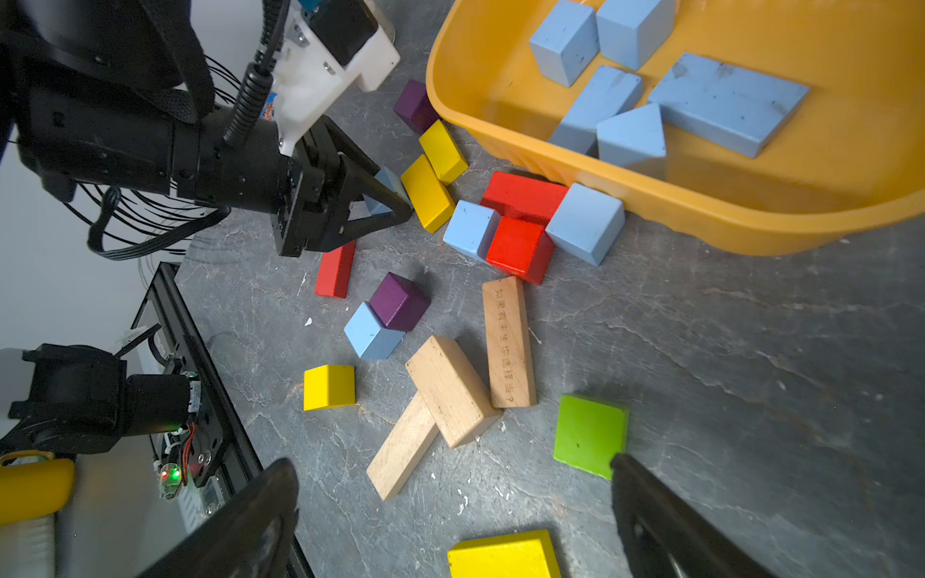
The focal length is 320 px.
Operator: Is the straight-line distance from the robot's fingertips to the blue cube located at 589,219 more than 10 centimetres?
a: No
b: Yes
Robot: b: Yes
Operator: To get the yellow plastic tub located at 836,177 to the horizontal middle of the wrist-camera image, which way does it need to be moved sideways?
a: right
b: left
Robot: b: left
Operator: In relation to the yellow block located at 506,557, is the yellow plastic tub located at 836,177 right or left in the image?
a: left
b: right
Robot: b: right
